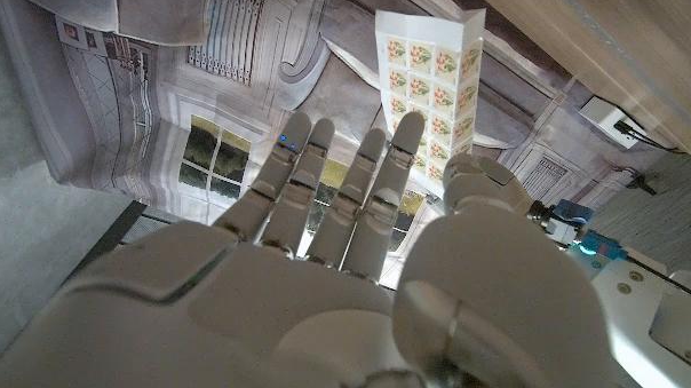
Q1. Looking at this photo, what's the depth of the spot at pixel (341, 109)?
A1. The spot at pixel (341, 109) sits about 648 mm away.

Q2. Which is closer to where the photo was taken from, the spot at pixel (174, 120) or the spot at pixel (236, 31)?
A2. Going with the spot at pixel (236, 31).

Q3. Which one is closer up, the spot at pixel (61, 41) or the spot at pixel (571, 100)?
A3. The spot at pixel (61, 41).

